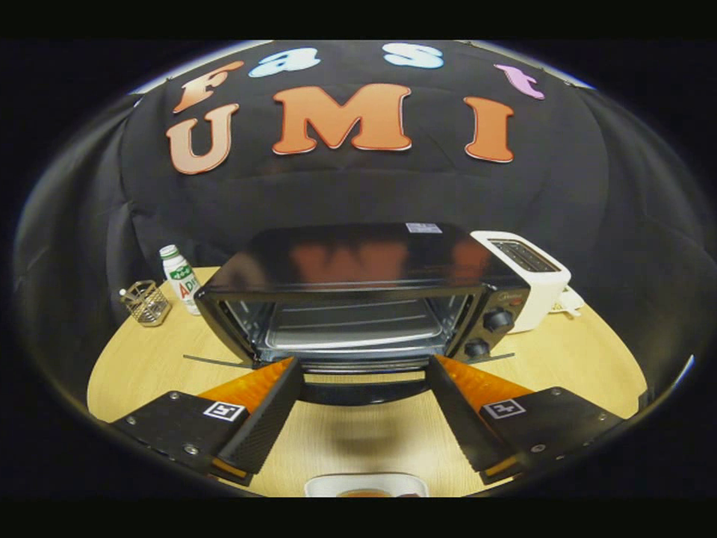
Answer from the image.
The black toaster oven at <360, 299> from the spot at pixel <418, 142>, distance?
A. 571 millimeters
B. 301 millimeters

A

Relative to the camera, is the spot at pixel <523, 263> nearer than the black toaster oven at <360, 299>?
A. Yes
B. No

B

farther from camera: the white pop-up toaster at <530, 275> or the small bottle at <181, 278>?
A. the small bottle
B. the white pop-up toaster

A

